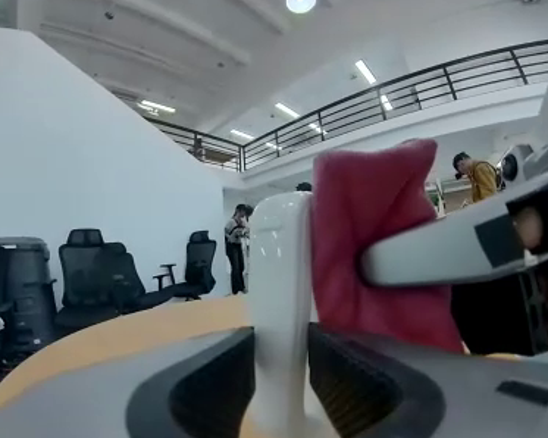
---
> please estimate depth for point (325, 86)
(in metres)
It's roughly 6.43 m from the lens.
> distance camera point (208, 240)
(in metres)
About 2.96 m.
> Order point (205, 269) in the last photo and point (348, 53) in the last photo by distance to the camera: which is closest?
Looks like point (205, 269) in the last photo.
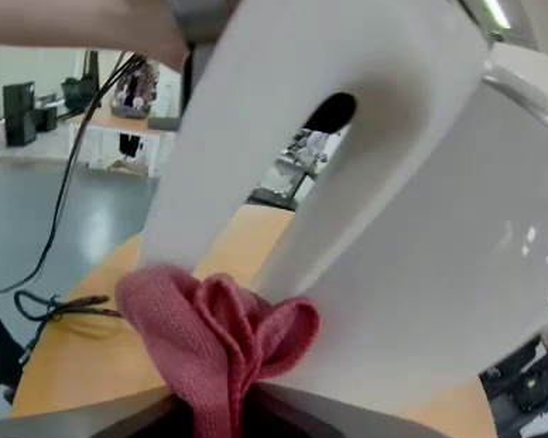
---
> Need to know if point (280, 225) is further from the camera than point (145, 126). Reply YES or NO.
NO
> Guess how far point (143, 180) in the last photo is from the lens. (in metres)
About 1.95 m.
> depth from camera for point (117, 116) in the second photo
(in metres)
I'd say 2.10 m.
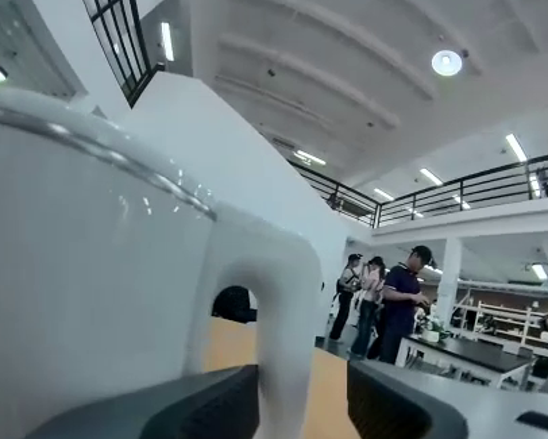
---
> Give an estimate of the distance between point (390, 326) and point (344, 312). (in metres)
I'd say 2.21 m.
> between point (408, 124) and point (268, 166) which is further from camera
Point (408, 124) is further.
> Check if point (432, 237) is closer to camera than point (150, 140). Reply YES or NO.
NO
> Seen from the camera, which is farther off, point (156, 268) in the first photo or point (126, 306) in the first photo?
That's point (156, 268) in the first photo.
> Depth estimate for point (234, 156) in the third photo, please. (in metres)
I'd say 3.15 m.
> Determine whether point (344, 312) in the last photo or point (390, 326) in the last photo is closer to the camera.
It's point (390, 326) in the last photo.
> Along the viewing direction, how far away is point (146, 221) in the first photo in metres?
Its depth is about 2.67 m.
